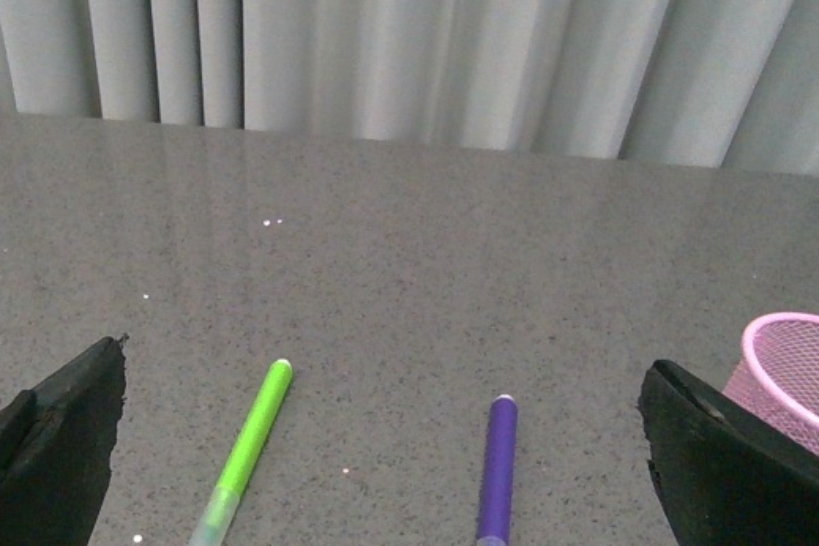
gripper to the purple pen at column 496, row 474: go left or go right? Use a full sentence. In the photo, the purple pen at column 496, row 474 is found to the right of the gripper.
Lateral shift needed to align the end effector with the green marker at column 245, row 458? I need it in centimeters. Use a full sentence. The horizontal offset in the image from the tool tip to the green marker at column 245, row 458 is 5.0 cm to the left.
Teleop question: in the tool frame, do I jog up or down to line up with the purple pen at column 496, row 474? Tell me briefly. The gripper should go down.
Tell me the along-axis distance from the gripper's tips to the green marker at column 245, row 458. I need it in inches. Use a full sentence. The forward distance from the fingertips along the approach axis to the green marker at column 245, row 458 is 6.3 in.
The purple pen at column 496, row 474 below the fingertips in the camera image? Yes.
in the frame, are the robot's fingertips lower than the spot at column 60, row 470 No.
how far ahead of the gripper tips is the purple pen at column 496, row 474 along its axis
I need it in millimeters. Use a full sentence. The purple pen at column 496, row 474 lies ahead of the gripper tips, along the gripper axis, by 153 mm.
